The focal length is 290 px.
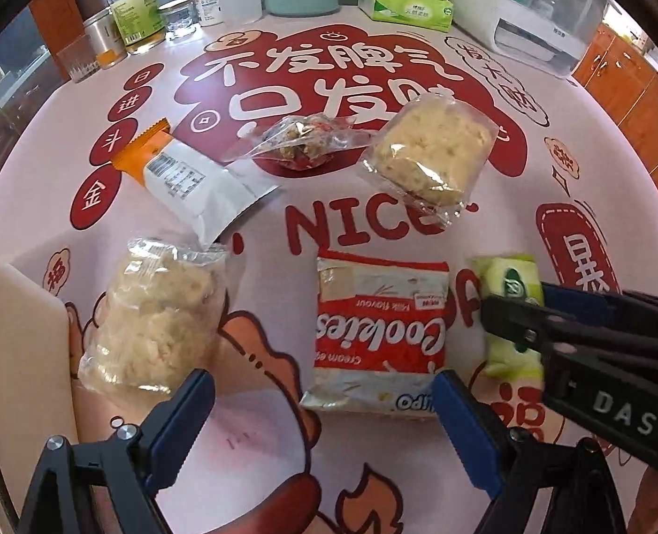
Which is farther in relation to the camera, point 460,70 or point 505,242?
point 460,70

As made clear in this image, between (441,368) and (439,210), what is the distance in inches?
3.57

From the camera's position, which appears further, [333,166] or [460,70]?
[460,70]

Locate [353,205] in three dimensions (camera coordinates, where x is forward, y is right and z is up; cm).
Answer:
(16.5, 1.4, 3.6)

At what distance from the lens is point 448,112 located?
0.164 meters

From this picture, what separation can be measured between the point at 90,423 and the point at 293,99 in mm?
270

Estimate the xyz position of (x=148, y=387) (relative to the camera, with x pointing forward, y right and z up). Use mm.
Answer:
(94, -74, -48)

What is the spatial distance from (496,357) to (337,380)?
84 mm

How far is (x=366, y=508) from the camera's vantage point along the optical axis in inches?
3.95

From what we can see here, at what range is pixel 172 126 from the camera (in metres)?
0.194

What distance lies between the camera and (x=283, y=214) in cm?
16.0

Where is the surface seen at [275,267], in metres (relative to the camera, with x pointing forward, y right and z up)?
(0.147, -0.028, 0.000)

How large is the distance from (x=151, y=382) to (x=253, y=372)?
4.9cm

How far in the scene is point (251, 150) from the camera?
0.180m

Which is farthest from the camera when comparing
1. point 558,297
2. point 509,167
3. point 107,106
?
point 107,106

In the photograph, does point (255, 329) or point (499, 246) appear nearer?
point (255, 329)

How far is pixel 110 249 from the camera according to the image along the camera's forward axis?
0.148m

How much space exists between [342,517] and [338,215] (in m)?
0.160

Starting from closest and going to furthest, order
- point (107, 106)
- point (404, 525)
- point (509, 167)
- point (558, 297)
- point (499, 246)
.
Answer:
point (404, 525) → point (558, 297) → point (499, 246) → point (509, 167) → point (107, 106)

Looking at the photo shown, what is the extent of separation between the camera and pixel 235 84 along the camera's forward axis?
8.57 inches

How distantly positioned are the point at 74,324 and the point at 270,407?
0.453ft

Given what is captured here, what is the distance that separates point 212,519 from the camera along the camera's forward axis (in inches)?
3.63

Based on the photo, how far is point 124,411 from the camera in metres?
0.110
